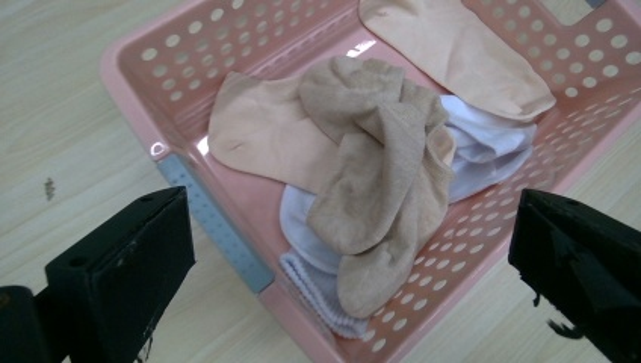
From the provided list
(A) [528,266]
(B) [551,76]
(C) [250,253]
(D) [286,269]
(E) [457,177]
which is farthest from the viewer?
(B) [551,76]

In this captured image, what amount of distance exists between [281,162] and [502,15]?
8.90 inches

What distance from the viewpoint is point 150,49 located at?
0.18 m

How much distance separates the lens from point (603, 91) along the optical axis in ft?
0.81

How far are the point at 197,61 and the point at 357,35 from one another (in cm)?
13.9

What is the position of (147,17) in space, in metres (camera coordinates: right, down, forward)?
(-0.139, -0.132, 0.261)

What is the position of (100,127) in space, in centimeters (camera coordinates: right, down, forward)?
(-16.2, -4.0, 23.9)

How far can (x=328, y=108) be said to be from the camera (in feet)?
0.77

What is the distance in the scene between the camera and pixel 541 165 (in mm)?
220

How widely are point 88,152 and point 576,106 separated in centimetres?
38.1

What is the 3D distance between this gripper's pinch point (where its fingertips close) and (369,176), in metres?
0.11

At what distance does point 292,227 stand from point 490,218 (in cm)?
13.0

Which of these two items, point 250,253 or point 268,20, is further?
point 268,20

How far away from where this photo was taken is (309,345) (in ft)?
0.49

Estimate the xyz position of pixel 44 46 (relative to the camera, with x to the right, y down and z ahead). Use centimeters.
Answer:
(-20.9, -10.3, 24.6)

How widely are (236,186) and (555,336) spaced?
269 millimetres

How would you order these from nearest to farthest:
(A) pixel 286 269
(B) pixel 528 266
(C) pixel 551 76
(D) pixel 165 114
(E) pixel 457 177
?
(B) pixel 528 266, (A) pixel 286 269, (D) pixel 165 114, (E) pixel 457 177, (C) pixel 551 76

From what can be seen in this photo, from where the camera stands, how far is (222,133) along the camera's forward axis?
9.48 inches

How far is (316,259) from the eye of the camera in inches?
8.86

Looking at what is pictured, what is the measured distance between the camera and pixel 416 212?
197 mm

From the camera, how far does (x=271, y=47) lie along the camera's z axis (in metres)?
0.26

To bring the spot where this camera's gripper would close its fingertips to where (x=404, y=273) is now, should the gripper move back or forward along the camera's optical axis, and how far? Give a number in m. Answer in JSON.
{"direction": "forward", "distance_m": 0.065}

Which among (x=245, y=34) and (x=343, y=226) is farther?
(x=245, y=34)

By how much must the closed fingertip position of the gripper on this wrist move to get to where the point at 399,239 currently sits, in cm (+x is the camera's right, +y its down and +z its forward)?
(3.6, 2.6, 7.6)

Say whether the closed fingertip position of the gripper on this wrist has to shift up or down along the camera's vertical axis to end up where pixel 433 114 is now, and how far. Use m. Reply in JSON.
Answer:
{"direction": "up", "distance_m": 0.052}

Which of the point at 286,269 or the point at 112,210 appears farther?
the point at 112,210

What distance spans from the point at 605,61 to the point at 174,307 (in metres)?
0.35
